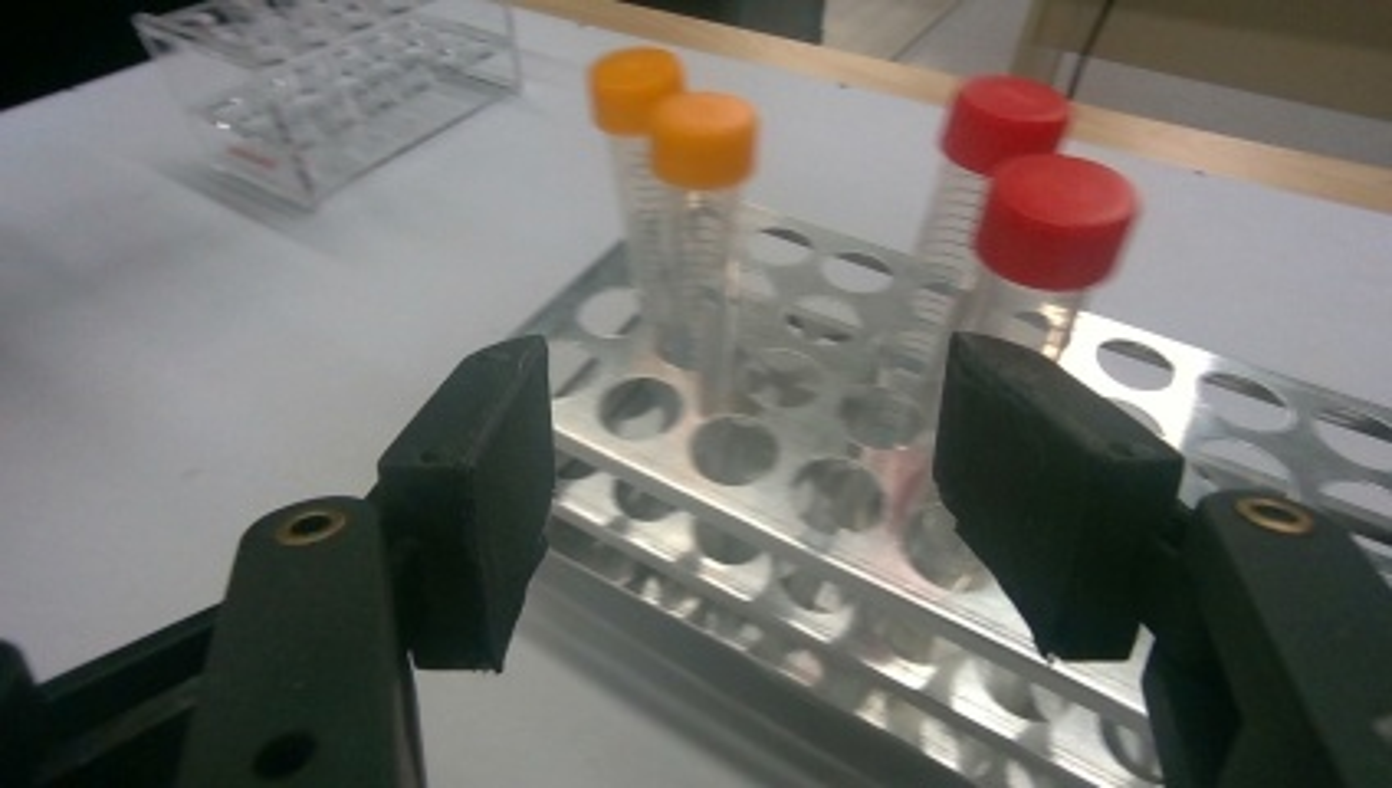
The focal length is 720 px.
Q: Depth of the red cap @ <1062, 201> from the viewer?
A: Roughly 10.0 centimetres from the viewpoint.
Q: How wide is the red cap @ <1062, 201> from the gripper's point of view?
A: 2.0 centimetres, roughly.
